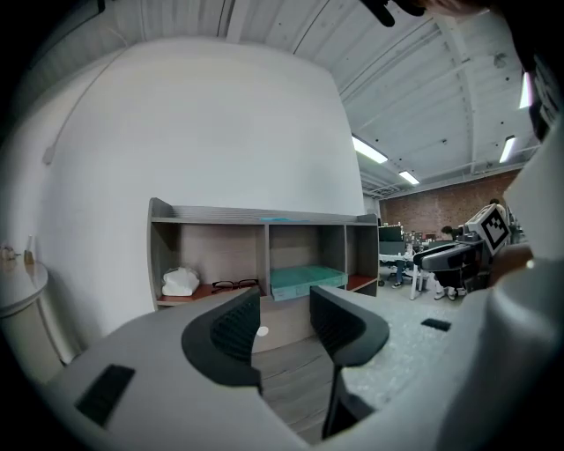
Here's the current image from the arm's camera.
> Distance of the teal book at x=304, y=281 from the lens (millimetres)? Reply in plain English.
Along the camera's viewing axis, the teal book at x=304, y=281 is 369 mm out.
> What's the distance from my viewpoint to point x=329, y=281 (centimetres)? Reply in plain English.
In camera coordinates, point x=329, y=281 has a depth of 38 cm.
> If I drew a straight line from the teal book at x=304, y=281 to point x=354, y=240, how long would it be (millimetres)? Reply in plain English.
The Euclidean distance from the teal book at x=304, y=281 to point x=354, y=240 measures 467 mm.
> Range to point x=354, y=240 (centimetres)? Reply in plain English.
The distance between the lens and point x=354, y=240 is 69 cm.
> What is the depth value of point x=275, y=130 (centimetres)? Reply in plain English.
Point x=275, y=130 has a depth from the camera of 55 cm.
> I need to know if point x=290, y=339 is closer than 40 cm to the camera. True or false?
false
